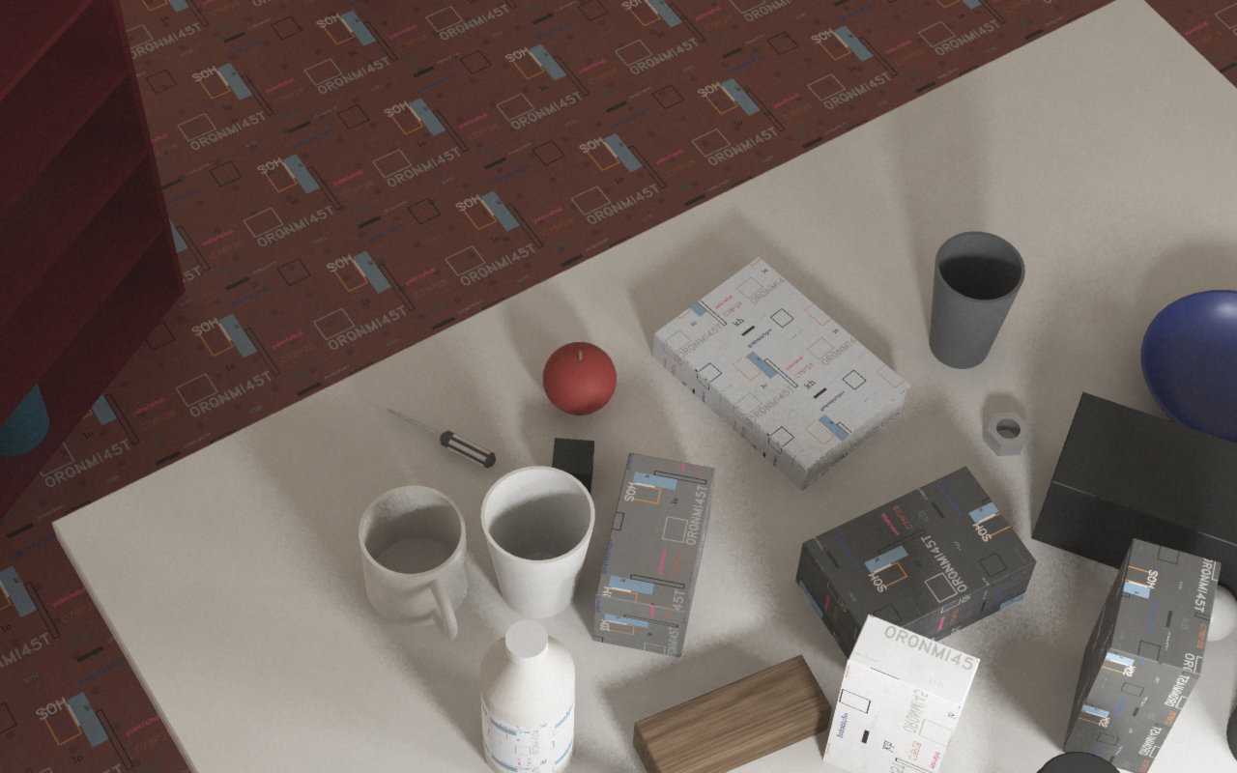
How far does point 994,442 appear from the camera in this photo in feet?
5.98

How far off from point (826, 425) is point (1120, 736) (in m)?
0.35

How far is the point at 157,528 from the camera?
1.77 meters

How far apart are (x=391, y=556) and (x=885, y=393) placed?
1.417ft

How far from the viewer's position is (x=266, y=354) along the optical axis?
107.15 inches

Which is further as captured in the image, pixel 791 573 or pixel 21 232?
pixel 21 232

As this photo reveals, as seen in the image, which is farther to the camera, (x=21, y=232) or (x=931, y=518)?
(x=21, y=232)

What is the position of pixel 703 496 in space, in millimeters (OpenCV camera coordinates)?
(66, 86, 1711)

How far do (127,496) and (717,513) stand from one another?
485 mm

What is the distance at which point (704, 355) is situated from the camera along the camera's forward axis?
6.033 feet

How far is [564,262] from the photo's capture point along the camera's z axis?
2816mm

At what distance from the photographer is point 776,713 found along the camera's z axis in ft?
5.40

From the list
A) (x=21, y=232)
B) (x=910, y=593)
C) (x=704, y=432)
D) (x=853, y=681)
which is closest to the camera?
(x=853, y=681)

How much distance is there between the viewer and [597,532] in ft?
5.83

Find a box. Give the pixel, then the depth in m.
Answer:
[1142,655], 1.534 m

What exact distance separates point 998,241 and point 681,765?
526 mm

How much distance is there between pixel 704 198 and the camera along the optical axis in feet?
9.46

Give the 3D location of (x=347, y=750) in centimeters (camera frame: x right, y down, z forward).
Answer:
(-20.7, 27.8, 166.3)
